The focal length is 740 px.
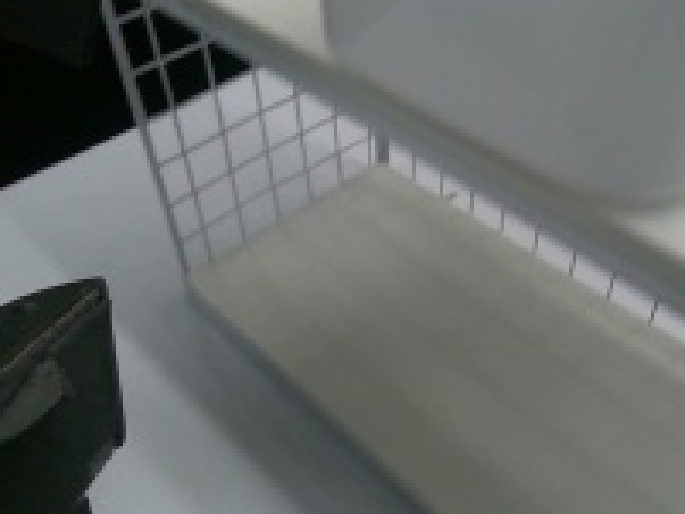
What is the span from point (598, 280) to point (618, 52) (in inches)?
11.45

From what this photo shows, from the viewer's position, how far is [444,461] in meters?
0.330

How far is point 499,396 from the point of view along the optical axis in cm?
35.3

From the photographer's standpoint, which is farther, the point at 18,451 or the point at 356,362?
the point at 356,362

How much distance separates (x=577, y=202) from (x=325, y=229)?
0.961ft

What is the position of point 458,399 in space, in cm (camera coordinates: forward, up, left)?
(35.4, -6.9, -5.7)

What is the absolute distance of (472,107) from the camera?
0.564ft

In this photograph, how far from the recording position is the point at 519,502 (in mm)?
312

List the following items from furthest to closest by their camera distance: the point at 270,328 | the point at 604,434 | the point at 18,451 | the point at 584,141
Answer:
1. the point at 270,328
2. the point at 604,434
3. the point at 584,141
4. the point at 18,451

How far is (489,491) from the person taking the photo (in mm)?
317

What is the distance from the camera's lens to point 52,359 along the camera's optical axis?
0.249 feet

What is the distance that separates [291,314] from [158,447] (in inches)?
3.71

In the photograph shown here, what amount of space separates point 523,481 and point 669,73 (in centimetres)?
23.0

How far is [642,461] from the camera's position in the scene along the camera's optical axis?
0.321 m

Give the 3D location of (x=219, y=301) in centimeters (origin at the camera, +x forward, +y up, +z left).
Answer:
(41.4, -2.4, 6.6)

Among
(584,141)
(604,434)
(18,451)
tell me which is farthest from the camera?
(604,434)

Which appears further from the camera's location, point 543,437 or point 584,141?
point 543,437

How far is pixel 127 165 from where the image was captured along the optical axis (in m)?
0.530

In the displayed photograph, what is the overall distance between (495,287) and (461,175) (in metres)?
0.229

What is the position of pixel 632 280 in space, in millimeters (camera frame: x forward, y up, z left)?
(159, -5, -64)

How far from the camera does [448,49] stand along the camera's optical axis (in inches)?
6.65

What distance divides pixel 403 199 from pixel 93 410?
0.388 meters

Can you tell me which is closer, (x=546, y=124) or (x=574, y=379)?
(x=546, y=124)
